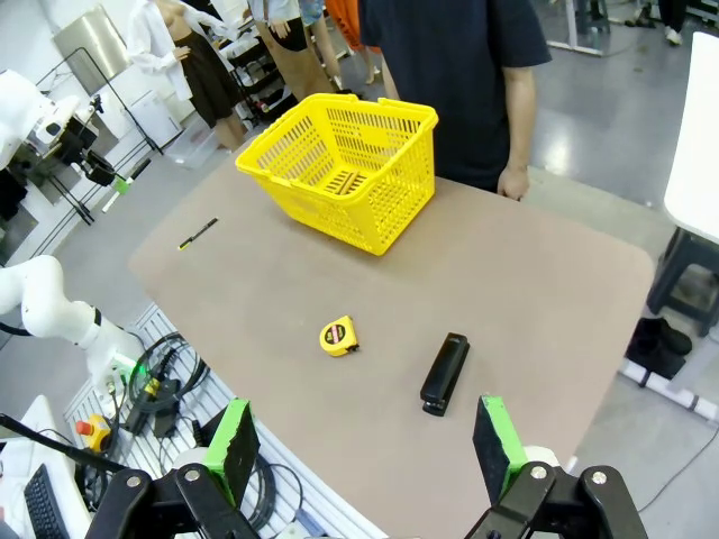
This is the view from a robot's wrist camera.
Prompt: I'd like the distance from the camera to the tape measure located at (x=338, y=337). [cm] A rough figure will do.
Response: 66 centimeters

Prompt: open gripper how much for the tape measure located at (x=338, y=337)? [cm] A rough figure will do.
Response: 6 centimeters

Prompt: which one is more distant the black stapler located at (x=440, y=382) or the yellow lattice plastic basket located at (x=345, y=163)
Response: the yellow lattice plastic basket

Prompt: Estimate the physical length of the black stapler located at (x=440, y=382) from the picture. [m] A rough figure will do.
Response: 0.12 meters

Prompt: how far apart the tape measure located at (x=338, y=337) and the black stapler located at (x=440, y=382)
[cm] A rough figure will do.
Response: 19 centimeters

